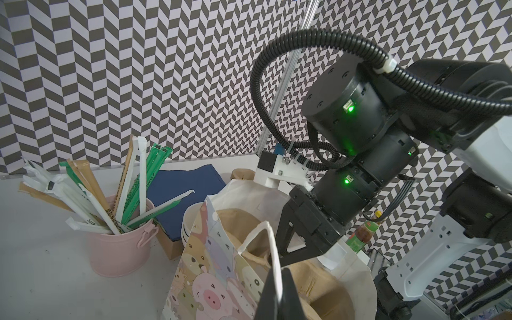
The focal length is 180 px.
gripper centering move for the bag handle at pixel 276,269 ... 0.3 cm to the right, then 1.2 cm up
